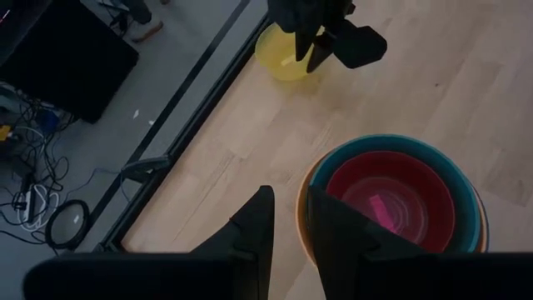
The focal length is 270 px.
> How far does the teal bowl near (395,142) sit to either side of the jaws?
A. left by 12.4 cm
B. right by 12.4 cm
B
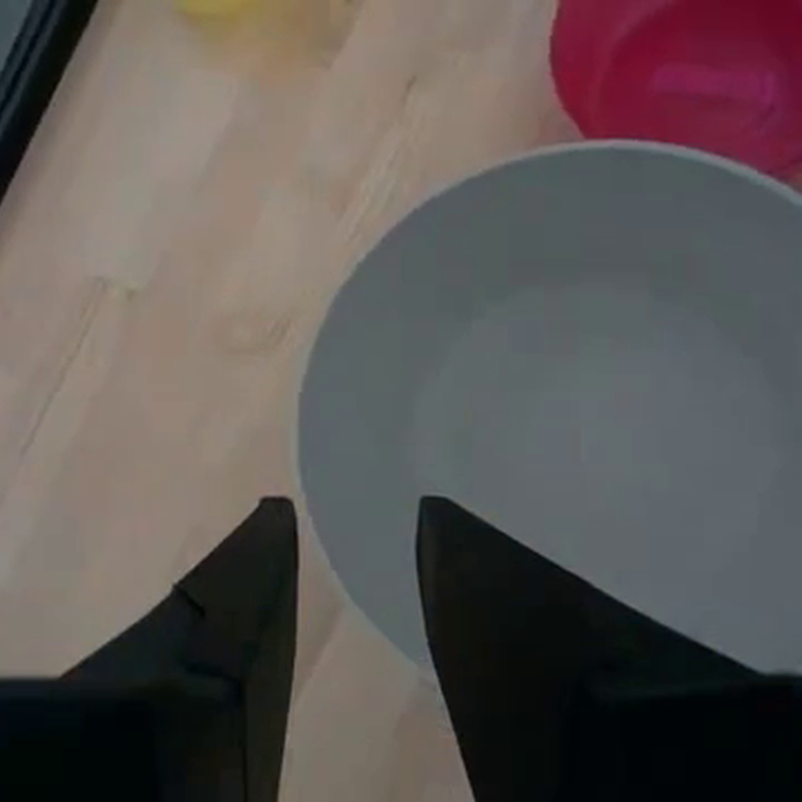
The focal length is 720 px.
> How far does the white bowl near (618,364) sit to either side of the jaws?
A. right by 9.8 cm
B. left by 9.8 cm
A
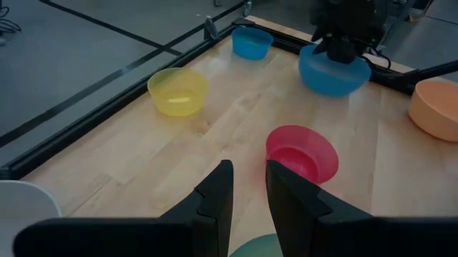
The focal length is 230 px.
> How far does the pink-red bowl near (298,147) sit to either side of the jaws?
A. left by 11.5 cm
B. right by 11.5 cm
B
